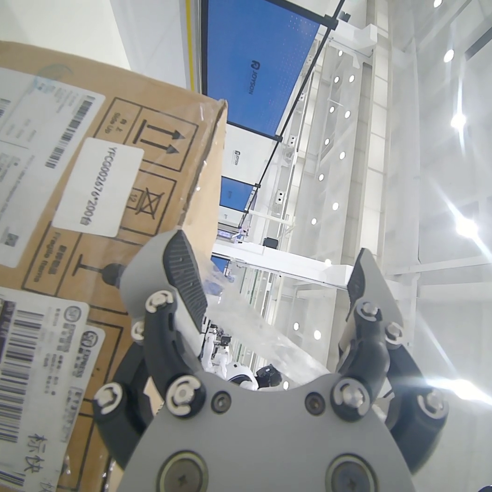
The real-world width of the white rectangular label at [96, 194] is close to 3 cm.
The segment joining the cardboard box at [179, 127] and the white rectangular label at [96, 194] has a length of 5 cm.
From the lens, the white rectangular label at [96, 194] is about 10 cm away.
